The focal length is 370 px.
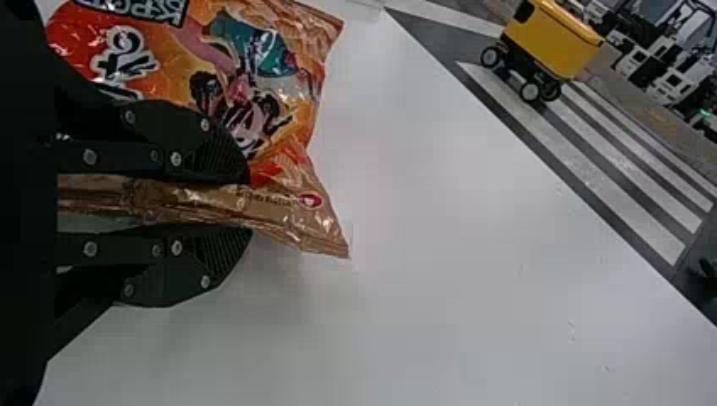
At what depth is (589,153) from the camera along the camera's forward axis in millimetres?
3182

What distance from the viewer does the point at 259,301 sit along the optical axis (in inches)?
8.00

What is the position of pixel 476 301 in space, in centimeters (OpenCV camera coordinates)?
(7.7, 6.9, 25.2)

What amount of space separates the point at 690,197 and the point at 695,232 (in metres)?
0.951

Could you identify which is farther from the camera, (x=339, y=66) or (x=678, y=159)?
(x=678, y=159)

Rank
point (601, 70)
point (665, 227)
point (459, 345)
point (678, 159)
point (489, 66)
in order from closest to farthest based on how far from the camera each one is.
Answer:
point (459, 345)
point (665, 227)
point (489, 66)
point (678, 159)
point (601, 70)

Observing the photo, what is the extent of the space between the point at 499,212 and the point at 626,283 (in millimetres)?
149

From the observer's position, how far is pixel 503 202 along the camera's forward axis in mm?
361

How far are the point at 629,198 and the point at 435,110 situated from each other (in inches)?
123.87

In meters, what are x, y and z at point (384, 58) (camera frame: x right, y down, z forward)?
(0.027, -0.189, 0.483)

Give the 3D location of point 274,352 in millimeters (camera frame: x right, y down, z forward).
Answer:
(-46, 77, 187)

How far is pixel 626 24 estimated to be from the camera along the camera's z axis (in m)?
7.319

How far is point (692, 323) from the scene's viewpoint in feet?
1.185

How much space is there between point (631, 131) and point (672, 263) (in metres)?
2.881

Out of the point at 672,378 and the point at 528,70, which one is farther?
the point at 528,70

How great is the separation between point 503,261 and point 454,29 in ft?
14.237

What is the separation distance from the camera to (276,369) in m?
0.182

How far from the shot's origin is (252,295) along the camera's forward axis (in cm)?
20.5

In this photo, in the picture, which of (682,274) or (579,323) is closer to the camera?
(579,323)

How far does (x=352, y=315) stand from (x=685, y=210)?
4.227m

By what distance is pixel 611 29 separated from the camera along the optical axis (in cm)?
713.8

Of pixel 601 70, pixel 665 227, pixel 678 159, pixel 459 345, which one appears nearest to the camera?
pixel 459 345

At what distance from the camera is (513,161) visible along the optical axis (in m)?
0.438
